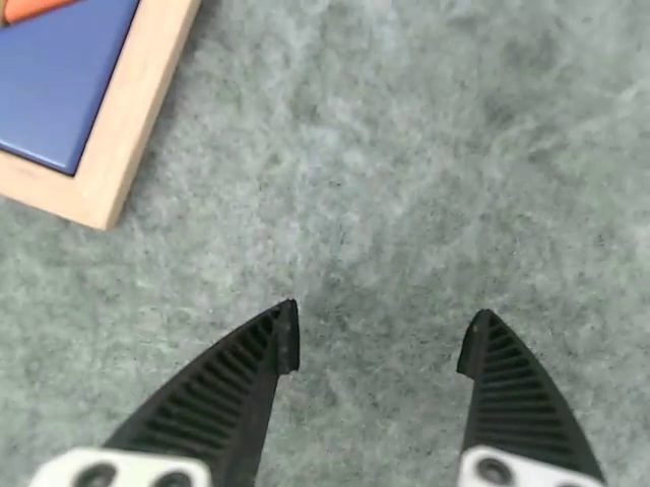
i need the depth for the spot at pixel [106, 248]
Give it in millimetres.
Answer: 123 mm
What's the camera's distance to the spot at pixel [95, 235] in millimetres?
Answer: 122 mm
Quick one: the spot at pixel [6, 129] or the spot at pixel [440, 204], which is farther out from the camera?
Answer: the spot at pixel [440, 204]
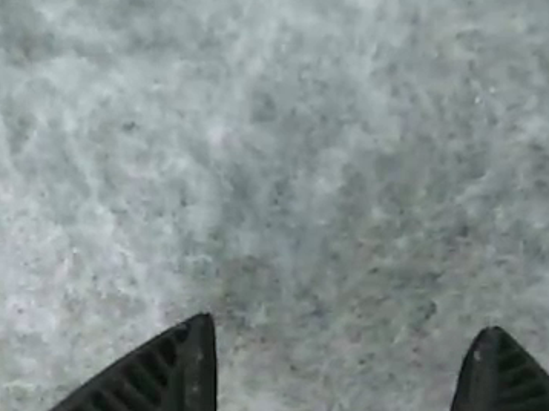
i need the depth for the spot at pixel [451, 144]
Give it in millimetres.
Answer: 122 mm
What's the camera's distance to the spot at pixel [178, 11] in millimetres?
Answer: 117 mm
